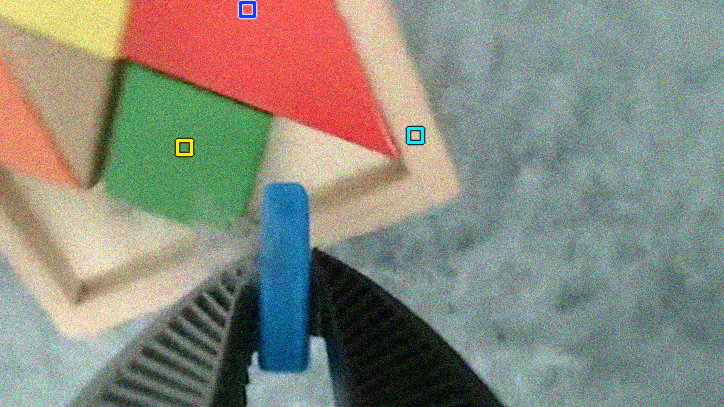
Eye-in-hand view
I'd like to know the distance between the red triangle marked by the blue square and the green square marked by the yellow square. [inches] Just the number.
1.4
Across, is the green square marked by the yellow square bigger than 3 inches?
no
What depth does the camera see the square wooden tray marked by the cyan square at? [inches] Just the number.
5.2
